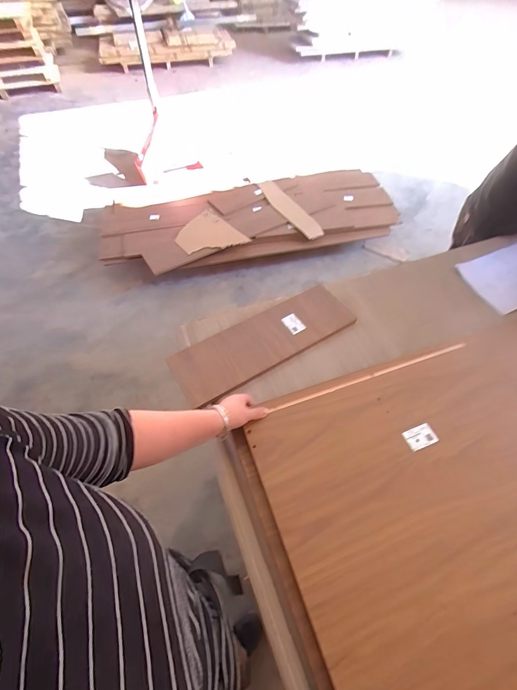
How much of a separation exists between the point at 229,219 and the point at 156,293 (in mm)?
663

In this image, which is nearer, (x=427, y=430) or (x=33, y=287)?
(x=427, y=430)

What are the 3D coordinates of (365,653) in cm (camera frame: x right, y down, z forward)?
(15.3, 44.2, 45.8)

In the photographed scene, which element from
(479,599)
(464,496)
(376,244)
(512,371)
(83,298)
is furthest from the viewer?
(376,244)

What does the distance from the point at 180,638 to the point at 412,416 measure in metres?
0.579

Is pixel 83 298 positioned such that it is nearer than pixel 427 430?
No

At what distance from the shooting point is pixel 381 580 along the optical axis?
511 mm

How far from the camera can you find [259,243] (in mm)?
1936

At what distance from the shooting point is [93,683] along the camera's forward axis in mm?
187

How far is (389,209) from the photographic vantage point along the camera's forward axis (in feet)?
6.739

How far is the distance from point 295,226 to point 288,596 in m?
1.876

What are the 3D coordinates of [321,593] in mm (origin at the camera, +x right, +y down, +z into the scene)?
(98, 391, 503)

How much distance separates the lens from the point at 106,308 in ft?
6.237

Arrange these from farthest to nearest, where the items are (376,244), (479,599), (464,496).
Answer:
(376,244) → (464,496) → (479,599)

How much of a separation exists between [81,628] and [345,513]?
463 millimetres

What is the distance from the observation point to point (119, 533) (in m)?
0.254

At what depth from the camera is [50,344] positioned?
1818 millimetres

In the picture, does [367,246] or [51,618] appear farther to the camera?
[367,246]

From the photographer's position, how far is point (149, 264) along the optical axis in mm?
1875

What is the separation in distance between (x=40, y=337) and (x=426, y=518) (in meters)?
2.023

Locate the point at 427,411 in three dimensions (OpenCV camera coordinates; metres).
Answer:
(0.357, 0.142, 0.676)

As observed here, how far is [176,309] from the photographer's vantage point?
188.0cm

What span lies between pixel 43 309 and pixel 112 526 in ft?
6.657
